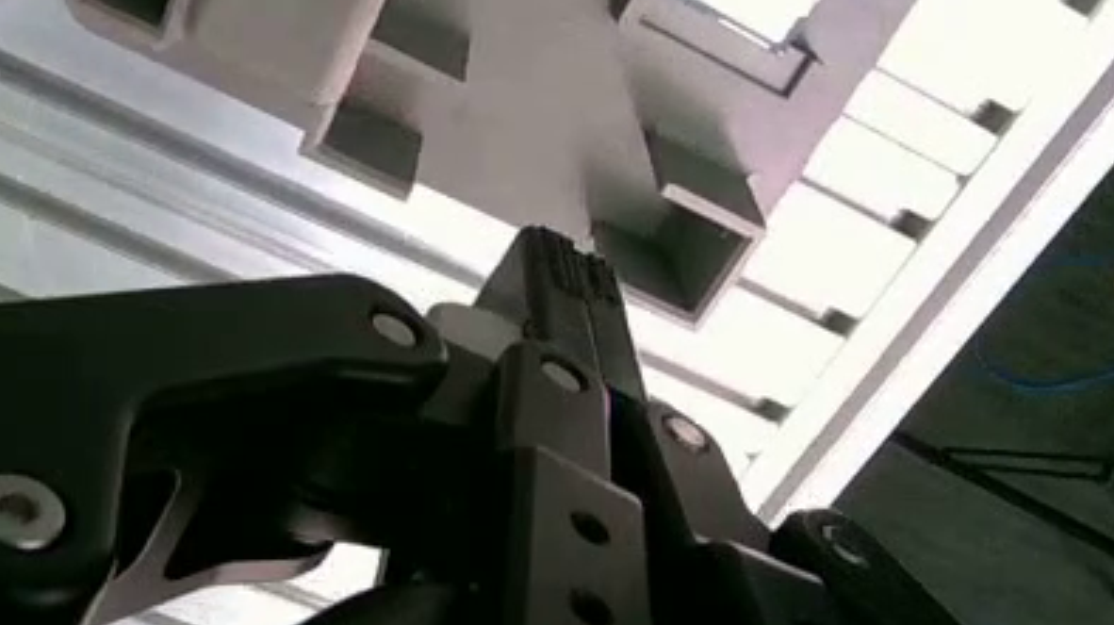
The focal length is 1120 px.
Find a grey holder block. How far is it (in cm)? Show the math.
Location: (679, 267)
Edge pixels: (643, 294), (717, 165)
Apparent size = sqrt((717 - 643)^2 + (294 - 165)^2) = 149 px
Real size ≈ 4.4 cm
Distance = focal length * real size / apparent size = 1120 * 4.4 / 149 = 33.1 cm
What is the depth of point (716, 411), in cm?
39.6
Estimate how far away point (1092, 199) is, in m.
1.25
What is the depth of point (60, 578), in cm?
7.1
